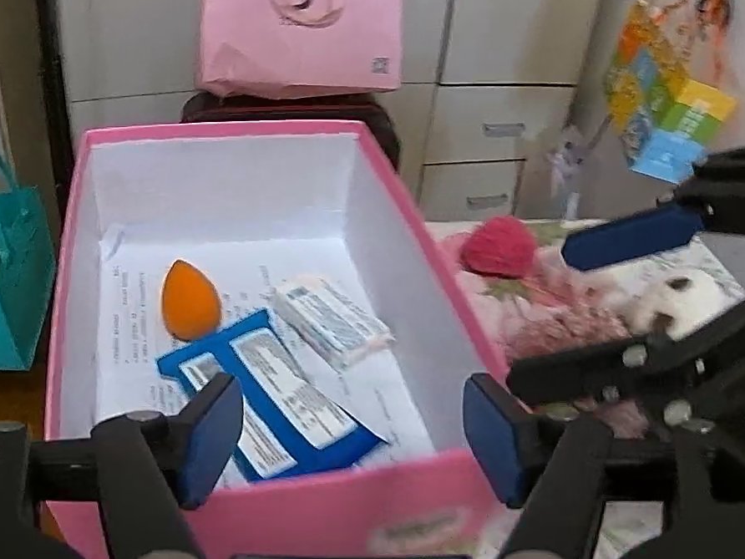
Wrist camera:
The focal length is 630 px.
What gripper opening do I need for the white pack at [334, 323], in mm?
Approx. 42 mm.

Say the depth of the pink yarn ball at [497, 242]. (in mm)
Approx. 497 mm.

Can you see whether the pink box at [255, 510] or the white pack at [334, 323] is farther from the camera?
The white pack.

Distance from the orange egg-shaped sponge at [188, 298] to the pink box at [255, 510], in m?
Approx. 0.187 m.

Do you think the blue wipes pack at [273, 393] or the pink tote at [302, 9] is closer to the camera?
The blue wipes pack.

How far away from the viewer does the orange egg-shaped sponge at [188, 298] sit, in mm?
Approx. 388 mm.

